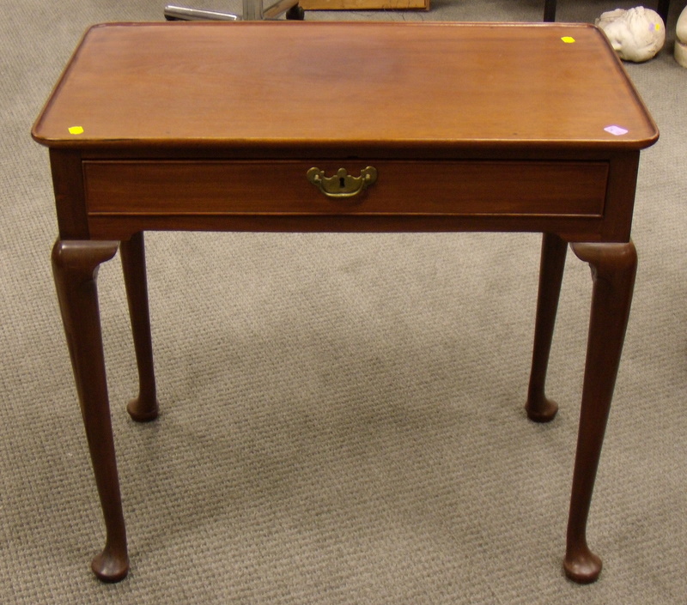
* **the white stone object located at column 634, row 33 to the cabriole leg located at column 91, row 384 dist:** 2.22 metres
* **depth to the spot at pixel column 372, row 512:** 2.32 metres
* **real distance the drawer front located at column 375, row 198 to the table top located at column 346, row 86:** 0.18 metres
